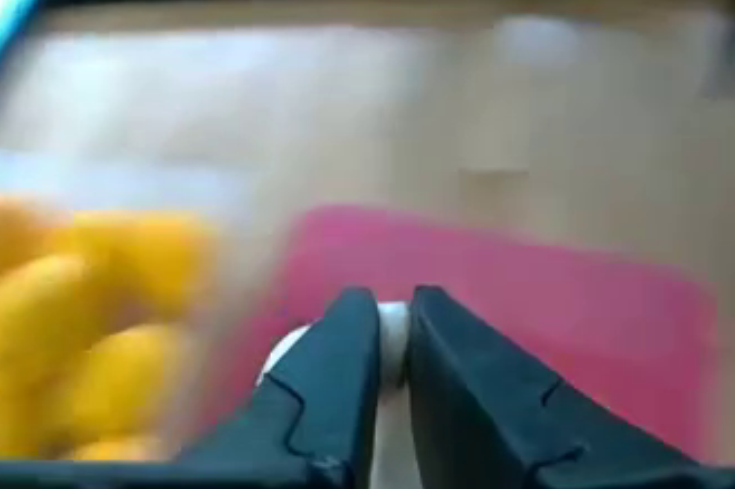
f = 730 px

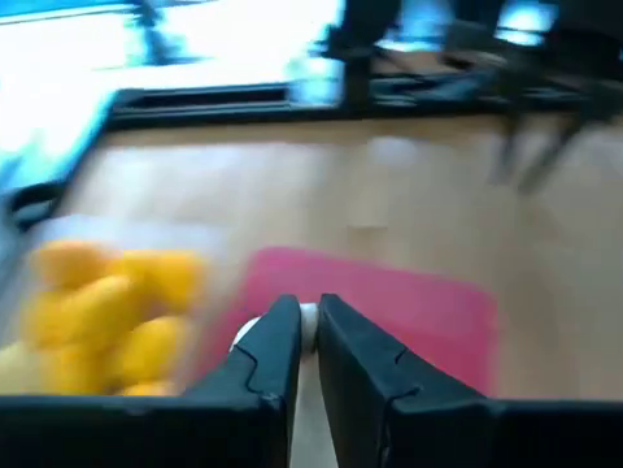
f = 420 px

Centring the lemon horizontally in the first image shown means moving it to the right.
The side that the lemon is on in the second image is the left.
